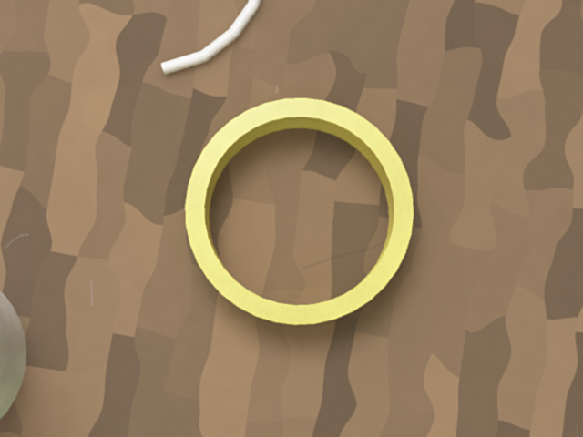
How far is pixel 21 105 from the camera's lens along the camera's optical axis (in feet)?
1.463

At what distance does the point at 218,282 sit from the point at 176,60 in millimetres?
99

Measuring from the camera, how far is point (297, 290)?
1.434ft

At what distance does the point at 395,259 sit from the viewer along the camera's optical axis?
41.4 centimetres

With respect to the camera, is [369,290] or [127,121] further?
[127,121]

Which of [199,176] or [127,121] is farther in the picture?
[127,121]

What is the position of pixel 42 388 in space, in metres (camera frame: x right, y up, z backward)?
(-0.103, -0.070, -0.433)

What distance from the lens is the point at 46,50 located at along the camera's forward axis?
0.448 meters

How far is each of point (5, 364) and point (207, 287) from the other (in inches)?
3.43

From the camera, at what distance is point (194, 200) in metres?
0.417

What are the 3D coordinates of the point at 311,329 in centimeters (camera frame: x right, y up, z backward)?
(0.8, -4.6, -43.5)

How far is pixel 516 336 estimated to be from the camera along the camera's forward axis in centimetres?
43.5

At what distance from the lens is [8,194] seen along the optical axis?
44.2cm

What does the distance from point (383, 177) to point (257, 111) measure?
0.058 m

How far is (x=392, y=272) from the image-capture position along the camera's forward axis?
414mm

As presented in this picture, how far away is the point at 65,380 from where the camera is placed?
1.421ft

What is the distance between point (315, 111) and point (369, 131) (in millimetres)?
23

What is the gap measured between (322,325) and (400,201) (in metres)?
0.062

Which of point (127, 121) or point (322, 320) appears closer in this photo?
point (322, 320)

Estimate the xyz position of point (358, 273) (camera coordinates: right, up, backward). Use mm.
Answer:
(28, -23, -438)

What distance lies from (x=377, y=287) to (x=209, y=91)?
11.2 cm
